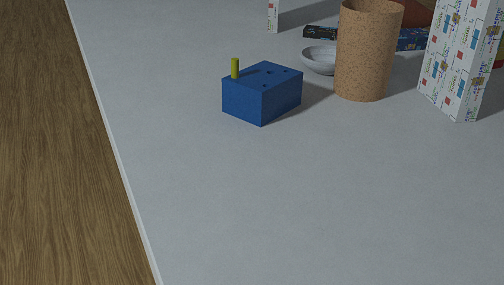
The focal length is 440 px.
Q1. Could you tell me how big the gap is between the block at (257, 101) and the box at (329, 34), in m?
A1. 0.267

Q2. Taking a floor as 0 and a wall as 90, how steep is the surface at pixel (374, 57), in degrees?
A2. 88

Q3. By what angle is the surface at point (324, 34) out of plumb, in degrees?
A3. 1

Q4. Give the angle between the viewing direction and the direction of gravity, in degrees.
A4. 59

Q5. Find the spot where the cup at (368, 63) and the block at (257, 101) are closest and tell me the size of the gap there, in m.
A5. 0.062

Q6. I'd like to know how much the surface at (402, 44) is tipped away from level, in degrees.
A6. 90

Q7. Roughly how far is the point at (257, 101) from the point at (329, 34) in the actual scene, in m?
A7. 0.372

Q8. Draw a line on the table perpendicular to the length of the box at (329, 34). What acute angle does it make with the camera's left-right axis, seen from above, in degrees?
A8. 73

